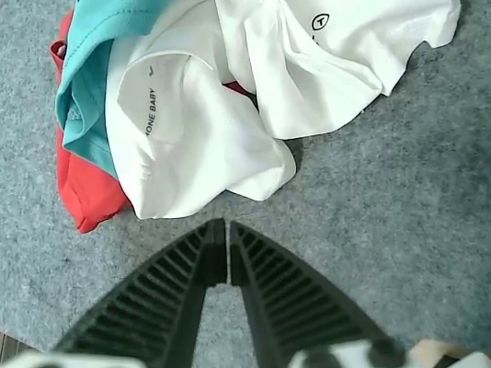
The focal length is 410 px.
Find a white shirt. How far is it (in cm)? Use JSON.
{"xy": [342, 21], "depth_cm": 22.0}
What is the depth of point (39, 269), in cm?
34.9
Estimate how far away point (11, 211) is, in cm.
37.4
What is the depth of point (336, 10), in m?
0.223
